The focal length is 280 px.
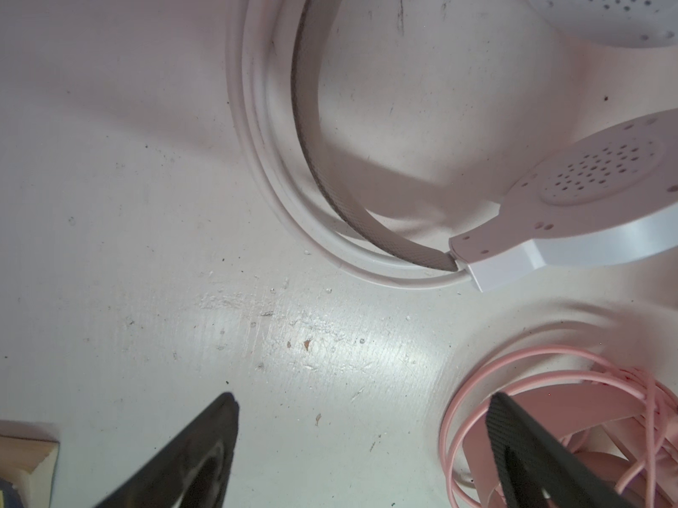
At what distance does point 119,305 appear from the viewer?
18.3cm

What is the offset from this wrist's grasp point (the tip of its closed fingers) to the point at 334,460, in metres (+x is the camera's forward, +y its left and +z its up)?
(0.145, 0.010, -0.111)

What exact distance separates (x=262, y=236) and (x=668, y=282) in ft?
1.131

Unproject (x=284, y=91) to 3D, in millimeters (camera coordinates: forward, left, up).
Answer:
(157, 29, 83)

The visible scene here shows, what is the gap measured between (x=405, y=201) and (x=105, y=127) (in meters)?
0.167

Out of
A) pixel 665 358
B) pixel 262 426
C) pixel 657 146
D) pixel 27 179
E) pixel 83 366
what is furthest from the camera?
pixel 665 358

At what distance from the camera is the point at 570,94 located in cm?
17.2

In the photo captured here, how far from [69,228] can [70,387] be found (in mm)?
98

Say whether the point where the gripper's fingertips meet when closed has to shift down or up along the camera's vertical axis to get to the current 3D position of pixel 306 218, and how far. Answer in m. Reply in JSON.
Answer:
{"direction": "up", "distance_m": 0.070}

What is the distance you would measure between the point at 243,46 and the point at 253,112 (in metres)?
0.029

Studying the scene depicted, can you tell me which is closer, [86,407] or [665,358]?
[86,407]

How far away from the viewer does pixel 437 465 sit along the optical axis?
0.841ft

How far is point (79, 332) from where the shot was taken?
0.185 m

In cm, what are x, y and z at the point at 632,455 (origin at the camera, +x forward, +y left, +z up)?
(21.2, -23.8, -15.3)

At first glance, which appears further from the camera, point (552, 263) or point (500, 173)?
point (500, 173)

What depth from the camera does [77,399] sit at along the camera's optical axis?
0.650 feet

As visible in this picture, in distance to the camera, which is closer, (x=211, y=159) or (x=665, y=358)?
(x=211, y=159)

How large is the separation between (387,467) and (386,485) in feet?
0.067

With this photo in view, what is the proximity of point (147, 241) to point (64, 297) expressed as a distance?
0.186 ft

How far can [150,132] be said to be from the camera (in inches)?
6.21

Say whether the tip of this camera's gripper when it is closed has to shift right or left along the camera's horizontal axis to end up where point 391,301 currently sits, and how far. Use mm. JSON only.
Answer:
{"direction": "right", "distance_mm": 31}

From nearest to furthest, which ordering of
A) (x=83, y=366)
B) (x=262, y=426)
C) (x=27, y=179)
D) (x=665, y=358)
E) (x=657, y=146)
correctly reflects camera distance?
1. (x=657, y=146)
2. (x=27, y=179)
3. (x=83, y=366)
4. (x=262, y=426)
5. (x=665, y=358)

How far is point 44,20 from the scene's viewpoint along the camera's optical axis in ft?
0.462

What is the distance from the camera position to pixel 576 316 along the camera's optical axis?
0.741 ft

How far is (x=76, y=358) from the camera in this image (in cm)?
19.0

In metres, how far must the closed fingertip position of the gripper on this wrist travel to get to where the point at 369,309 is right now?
0.110

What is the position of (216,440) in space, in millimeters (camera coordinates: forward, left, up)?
(93, 38, -54)
